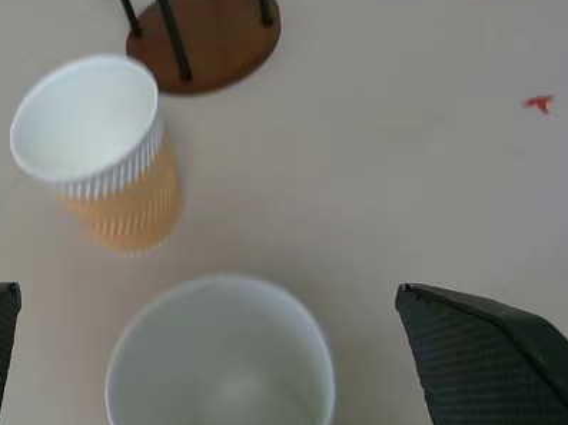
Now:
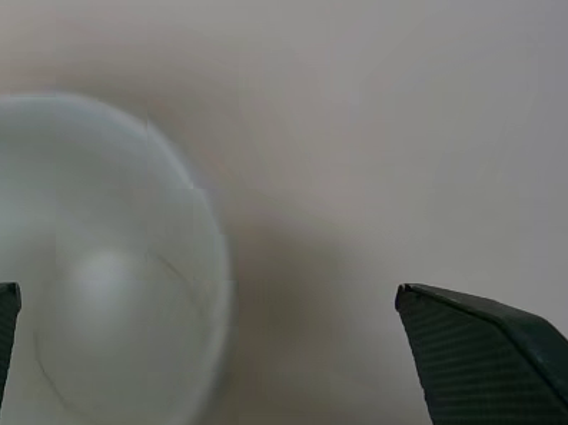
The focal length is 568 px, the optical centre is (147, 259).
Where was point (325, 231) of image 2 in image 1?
[400, 373]
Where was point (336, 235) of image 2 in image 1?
[408, 378]
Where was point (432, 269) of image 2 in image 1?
hidden
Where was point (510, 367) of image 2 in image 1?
on the gripper
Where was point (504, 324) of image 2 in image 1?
on the gripper
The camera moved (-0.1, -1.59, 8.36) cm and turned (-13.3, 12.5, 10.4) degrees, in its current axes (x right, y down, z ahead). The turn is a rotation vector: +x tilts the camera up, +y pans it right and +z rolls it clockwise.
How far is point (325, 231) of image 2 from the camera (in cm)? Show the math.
Match in image 1: (400, 373)
Lens distortion: small
Without the rotation = (400, 373) rotated by (13.3, -12.5, -10.4) degrees = (264, 204)
Shift in x = 264 - 325 = -61 px
Pixels from centre = 264 - 147 = 117 px
Depth = (focal length * move right - pixels from centre * move ahead) / shift = (568 * (-0.1) - 117 * 8.36) / (-61) = (-56.8 - 978.12) / (-61) = -1034.92 / (-61) = 17.0 cm
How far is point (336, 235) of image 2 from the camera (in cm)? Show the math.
Match in image 1: (408, 378)
Lens distortion: small
Without the rotation = (408, 378) rotated by (13.3, -12.5, -10.4) degrees = (272, 207)
Shift in x = 272 - 336 = -64 px
Pixels from centre = 272 - 147 = 125 px
Depth = (focal length * move right - pixels from centre * move ahead) / shift = (568 * (-0.1) - 125 * 8.36) / (-64) = (-56.8 - 1045) / (-64) = -1101.8 / (-64) = 17.2 cm
